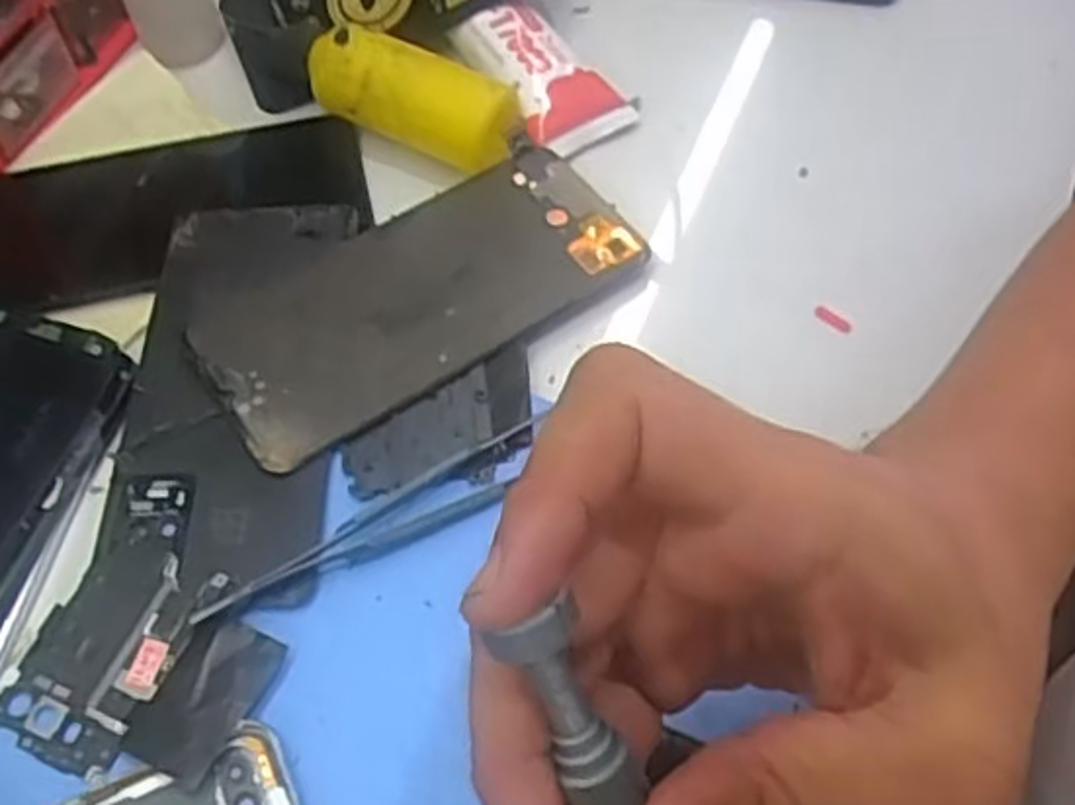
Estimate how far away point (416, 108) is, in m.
0.410
